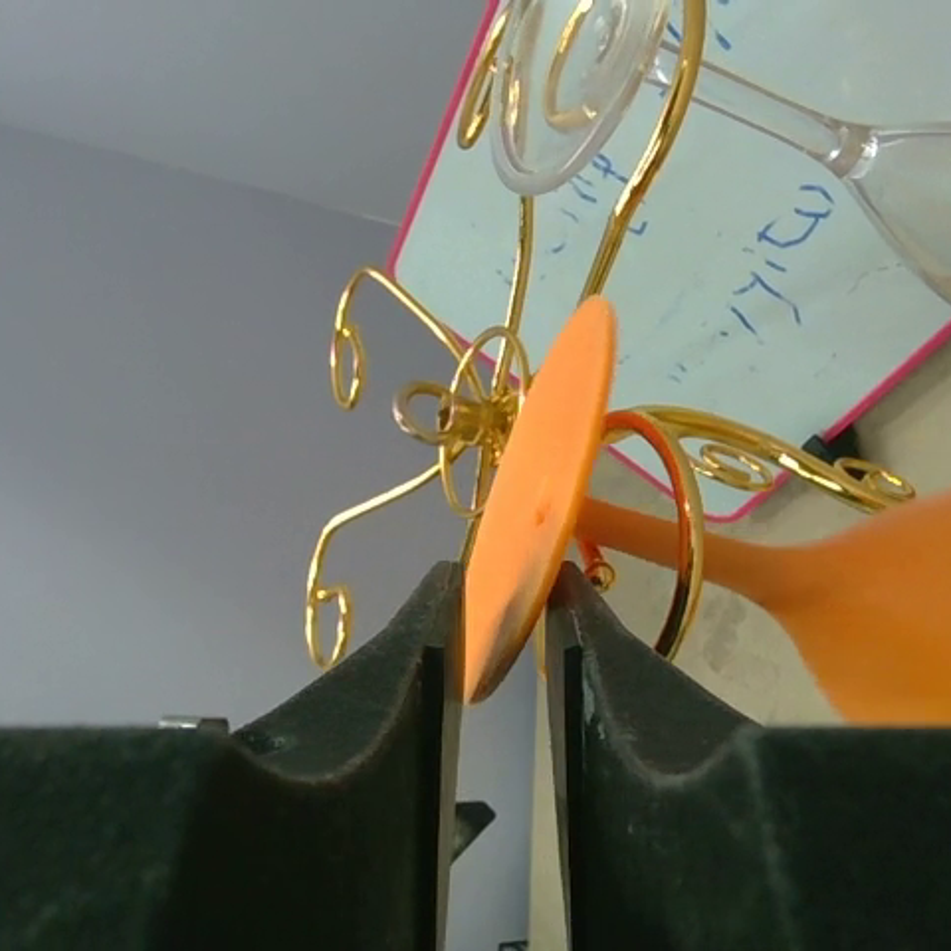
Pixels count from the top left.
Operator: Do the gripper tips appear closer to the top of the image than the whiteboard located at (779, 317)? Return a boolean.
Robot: False
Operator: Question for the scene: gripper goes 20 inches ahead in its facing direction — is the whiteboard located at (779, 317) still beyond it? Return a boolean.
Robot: False
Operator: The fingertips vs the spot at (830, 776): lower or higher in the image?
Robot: Higher
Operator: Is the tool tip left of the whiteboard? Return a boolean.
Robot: True
